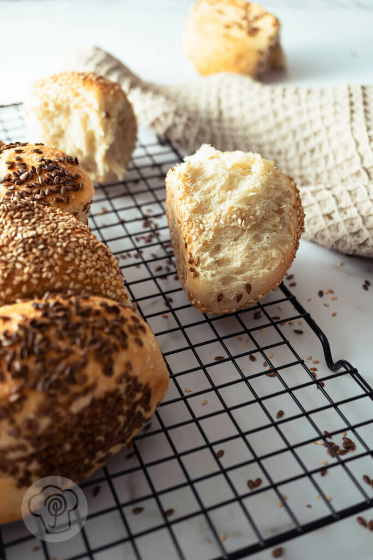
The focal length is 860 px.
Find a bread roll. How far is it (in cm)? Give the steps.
Location: (231, 227)
Edge pixels: (229, 153), (232, 310)
Span in pixels = sqrt((232 - 229)**2 + (310 - 153)**2) = 157 px
True span ~ 7.0 cm
Depth = focal length * true span / span in pixels = 860 * 7.0 / 157 = 38.3 cm
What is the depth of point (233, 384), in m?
0.362
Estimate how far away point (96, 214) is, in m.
0.448
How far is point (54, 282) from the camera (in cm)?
33.4
